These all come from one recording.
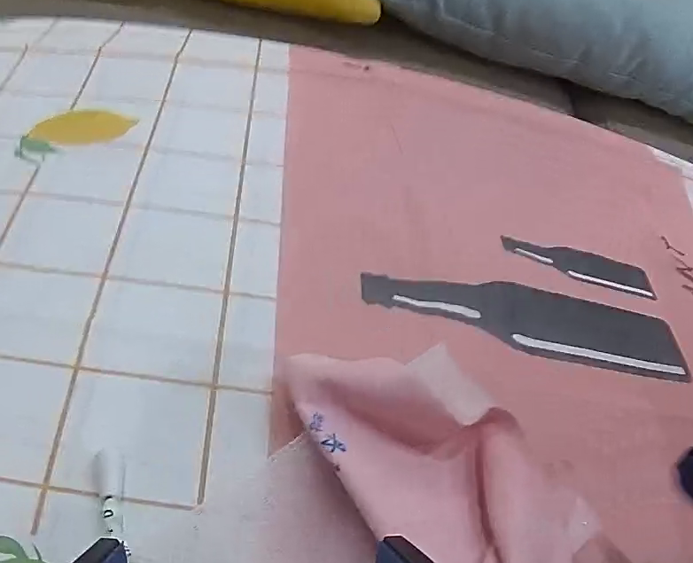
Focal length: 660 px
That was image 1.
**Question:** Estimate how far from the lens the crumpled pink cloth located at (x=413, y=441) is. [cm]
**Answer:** 20.9

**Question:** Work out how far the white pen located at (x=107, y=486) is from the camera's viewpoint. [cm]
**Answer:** 18.7

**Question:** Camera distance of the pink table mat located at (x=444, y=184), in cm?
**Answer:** 35.7

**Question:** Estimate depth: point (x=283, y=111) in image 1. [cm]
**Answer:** 37.3

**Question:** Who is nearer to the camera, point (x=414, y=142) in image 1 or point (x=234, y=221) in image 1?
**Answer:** point (x=234, y=221) in image 1

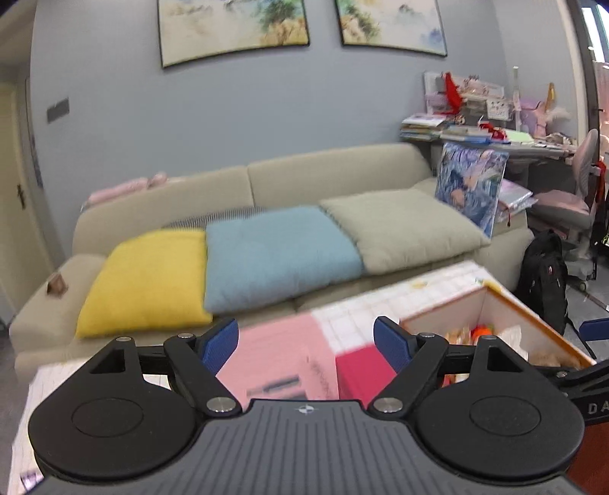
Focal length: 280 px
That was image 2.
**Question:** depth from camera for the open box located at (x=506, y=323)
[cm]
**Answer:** 40.3

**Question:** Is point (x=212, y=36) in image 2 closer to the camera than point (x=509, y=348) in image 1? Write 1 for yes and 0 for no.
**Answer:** 0

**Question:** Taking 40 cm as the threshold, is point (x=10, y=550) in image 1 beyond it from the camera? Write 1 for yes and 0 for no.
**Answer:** 0

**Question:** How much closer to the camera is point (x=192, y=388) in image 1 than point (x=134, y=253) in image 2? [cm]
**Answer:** 55.2

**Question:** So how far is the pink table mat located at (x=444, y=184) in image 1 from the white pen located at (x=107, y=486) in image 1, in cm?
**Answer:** 24.1

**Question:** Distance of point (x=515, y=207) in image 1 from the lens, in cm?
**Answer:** 36.1

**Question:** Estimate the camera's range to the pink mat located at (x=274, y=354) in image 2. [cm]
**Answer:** 53.2

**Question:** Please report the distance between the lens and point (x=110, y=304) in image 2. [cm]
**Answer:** 60.6

